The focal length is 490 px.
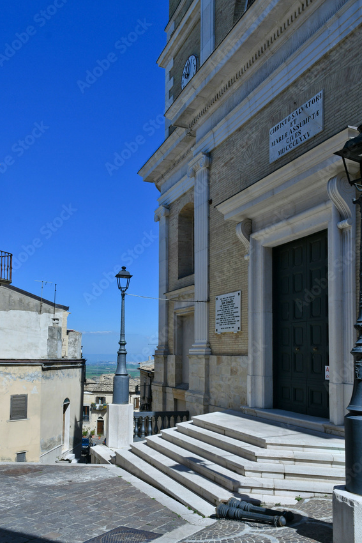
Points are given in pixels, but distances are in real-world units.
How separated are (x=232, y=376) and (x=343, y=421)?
403 centimetres

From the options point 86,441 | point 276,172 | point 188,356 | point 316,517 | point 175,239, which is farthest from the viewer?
point 86,441

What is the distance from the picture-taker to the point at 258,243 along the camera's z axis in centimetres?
1084

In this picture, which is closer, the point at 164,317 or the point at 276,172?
the point at 276,172

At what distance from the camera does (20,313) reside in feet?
82.6

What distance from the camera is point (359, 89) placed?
26.6 feet

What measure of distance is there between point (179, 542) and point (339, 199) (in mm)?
5585

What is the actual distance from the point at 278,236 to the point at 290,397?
3.27 meters

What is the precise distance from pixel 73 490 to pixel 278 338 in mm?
5171

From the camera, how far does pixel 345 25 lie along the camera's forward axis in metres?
8.39

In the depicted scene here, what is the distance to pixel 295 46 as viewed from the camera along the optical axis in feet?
32.4

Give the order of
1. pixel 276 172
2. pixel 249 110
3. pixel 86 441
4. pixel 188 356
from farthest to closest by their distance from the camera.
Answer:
pixel 86 441 → pixel 188 356 → pixel 249 110 → pixel 276 172

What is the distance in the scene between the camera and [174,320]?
17318 millimetres

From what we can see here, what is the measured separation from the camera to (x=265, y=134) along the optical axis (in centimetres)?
1084

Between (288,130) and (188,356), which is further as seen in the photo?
(188,356)

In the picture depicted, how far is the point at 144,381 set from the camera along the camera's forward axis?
22863 mm

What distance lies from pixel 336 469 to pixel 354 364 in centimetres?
264

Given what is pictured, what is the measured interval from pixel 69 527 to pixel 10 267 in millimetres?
12609

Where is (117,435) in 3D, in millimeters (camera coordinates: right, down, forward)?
(-1424, 3702, 11024)

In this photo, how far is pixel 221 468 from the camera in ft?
23.7

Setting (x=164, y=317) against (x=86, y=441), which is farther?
(x=86, y=441)

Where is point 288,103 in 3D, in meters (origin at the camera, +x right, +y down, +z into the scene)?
(2.22, -3.46, 10.13)

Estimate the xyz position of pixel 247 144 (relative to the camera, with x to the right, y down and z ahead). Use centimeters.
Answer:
(158, -302, 1162)
